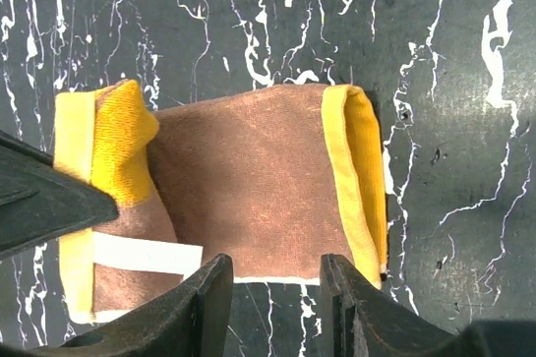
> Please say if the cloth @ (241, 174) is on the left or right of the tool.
left
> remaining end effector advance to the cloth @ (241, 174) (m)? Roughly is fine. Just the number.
0.12
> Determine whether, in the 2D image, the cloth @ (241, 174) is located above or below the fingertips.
above
